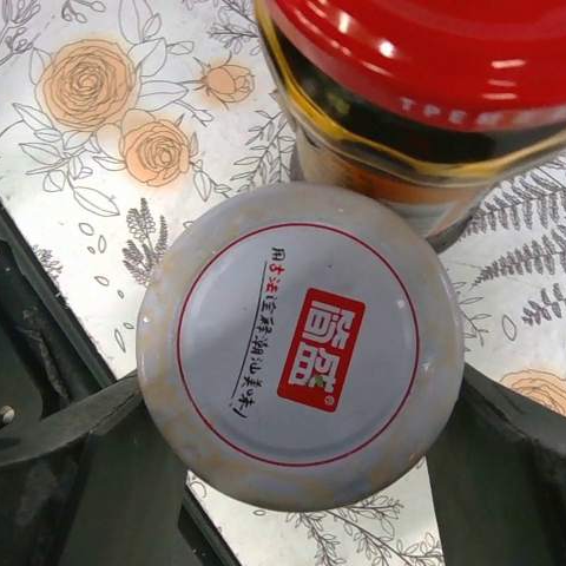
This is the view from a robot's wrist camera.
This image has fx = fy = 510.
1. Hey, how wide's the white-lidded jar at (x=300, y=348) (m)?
0.060 m
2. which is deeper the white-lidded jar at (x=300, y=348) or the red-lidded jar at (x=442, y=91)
the white-lidded jar
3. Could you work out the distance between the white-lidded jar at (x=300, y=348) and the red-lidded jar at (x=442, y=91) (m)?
0.051 m
